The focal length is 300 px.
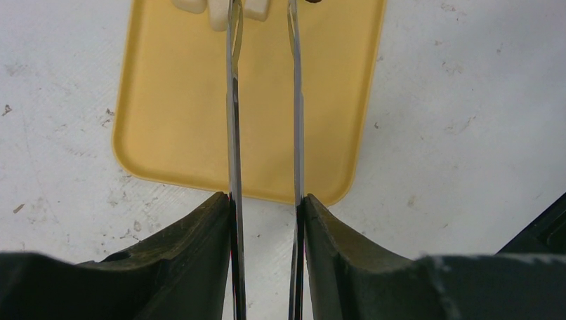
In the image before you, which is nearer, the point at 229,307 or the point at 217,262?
the point at 217,262

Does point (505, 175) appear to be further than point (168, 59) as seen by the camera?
Yes

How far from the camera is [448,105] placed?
0.293 metres

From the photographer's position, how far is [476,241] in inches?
11.86

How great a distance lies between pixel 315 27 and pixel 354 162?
0.129m

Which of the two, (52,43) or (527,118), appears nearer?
(52,43)

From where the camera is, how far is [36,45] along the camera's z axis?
0.890ft

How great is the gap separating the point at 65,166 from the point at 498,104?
416 mm

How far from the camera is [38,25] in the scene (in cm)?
27.0

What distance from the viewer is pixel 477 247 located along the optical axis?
30.2cm

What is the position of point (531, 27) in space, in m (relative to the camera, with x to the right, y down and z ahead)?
(0.236, -0.127, 0.294)

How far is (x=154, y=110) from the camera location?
0.277m

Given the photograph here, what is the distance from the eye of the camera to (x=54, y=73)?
0.273 metres

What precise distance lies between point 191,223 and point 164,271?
0.124 ft

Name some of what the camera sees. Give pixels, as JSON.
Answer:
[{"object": "cream cubes", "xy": [188, 1]}]

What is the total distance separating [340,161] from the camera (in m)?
0.289

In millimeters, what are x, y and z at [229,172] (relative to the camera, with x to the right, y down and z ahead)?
(-50, 11, 281)

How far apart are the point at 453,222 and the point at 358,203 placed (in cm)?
9.7
